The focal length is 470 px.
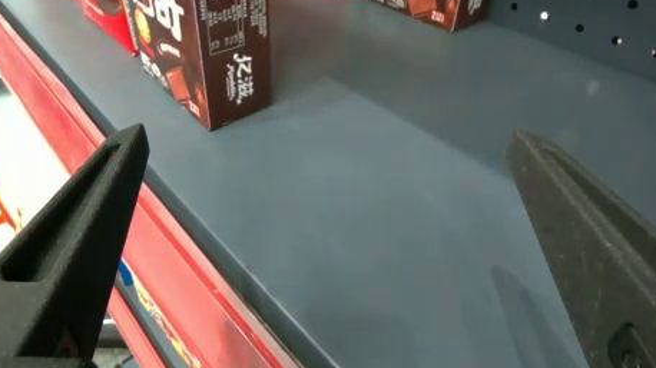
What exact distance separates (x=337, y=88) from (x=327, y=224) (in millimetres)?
114

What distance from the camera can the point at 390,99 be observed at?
0.972 feet

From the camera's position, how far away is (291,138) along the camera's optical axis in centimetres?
26.6

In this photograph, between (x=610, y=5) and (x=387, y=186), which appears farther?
(x=610, y=5)

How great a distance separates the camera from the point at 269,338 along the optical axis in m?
0.18

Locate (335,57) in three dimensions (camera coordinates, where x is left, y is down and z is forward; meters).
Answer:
(-0.006, -0.091, 0.332)

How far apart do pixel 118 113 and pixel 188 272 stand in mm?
124

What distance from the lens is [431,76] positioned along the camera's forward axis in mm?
317

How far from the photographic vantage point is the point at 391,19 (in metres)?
0.38

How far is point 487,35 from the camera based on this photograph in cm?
36.5

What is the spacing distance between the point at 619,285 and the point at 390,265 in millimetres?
128

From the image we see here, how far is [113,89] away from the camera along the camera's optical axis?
291 millimetres

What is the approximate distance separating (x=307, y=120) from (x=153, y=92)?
102 mm

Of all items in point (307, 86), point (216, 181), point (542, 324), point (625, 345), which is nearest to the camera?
point (625, 345)

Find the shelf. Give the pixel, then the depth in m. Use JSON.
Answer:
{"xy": [414, 242], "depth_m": 0.218}

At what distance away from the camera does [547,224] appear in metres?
0.11

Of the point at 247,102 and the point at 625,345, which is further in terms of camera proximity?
the point at 247,102

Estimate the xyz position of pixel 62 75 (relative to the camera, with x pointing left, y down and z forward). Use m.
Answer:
(0.183, -0.075, 0.305)
